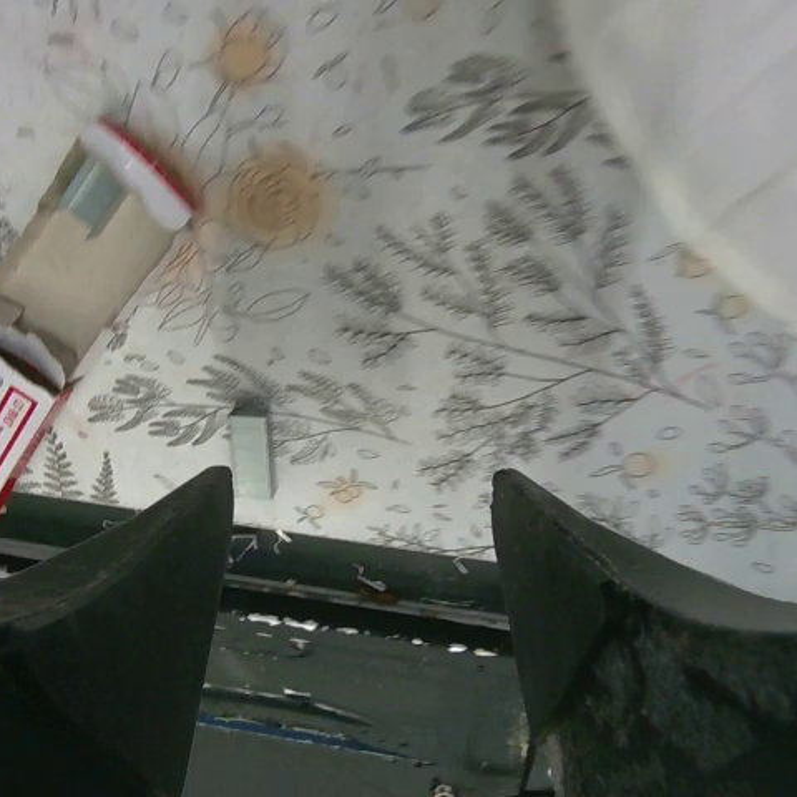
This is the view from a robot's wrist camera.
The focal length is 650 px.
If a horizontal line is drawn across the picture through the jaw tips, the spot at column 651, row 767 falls below it.
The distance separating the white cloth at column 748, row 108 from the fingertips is 129 mm.
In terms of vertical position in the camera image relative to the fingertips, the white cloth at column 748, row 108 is further up.
